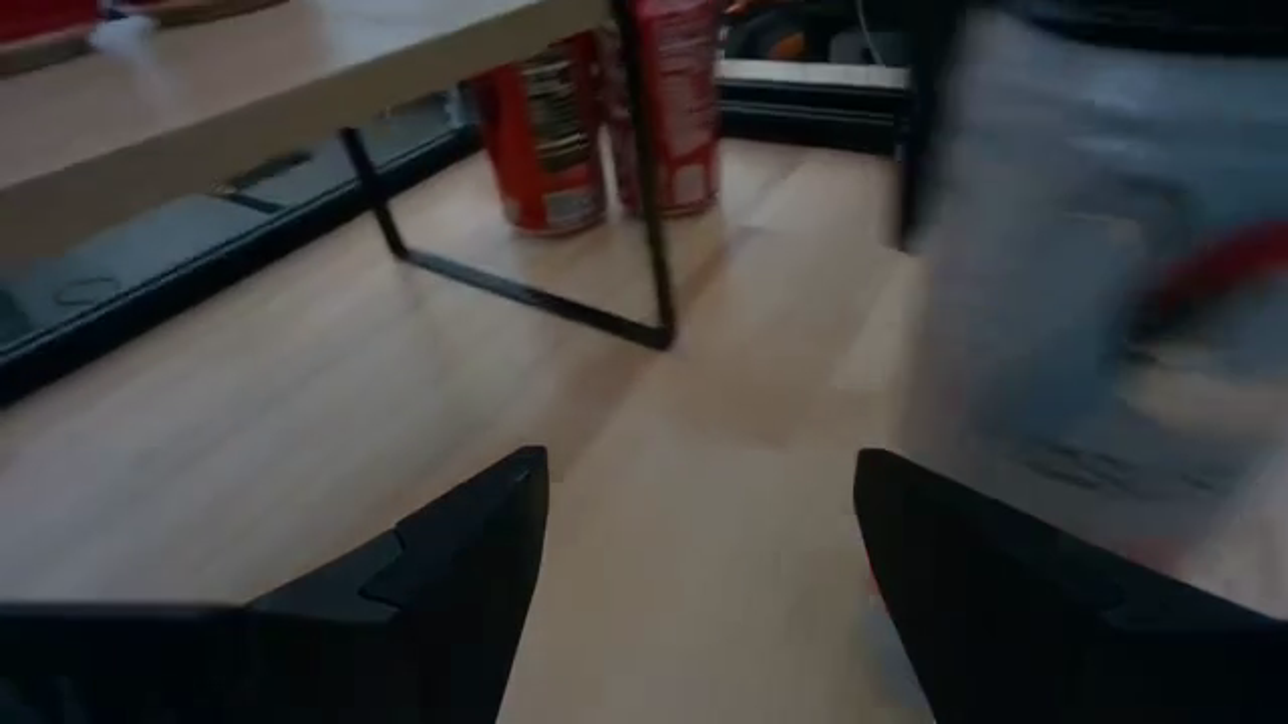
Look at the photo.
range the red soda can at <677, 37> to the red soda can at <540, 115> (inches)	3.1
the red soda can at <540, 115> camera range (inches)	13.1
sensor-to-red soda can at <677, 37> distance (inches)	12.6
